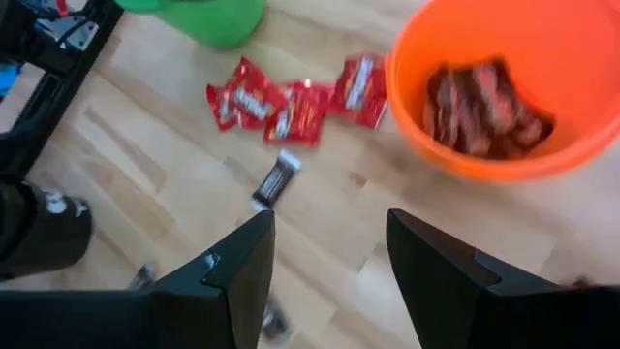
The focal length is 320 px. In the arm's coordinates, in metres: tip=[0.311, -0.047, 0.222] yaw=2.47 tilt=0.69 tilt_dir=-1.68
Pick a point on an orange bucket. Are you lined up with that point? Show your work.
Orange bucket: at (554, 37)
Where the gripper would land if it went straight down: (412, 235)
Error right in the image ≈ 0.120 m
Error up in the image ≈ 0.143 m
Image right, in the arm's axes = (cos(yaw), sin(yaw)) = (cos(2.47), sin(2.47)) = (-0.783, 0.622)
Image up, in the arm's axes = (-sin(yaw), cos(yaw)) = (-0.622, -0.783)
Move = error right × image right + error up × image up = 0.120 × (-0.783, 0.622) + 0.143 × (-0.622, -0.783) = (-0.183, -0.037) m
Target = tip + move = (0.311, -0.047) + (-0.183, -0.037) = (0.128, -0.084) m
Distance to move = √((-0.183)² + (-0.037)²) = 0.187 m
Lined up (within 0.02 m)? 0.187 ≥ 0.02, so no
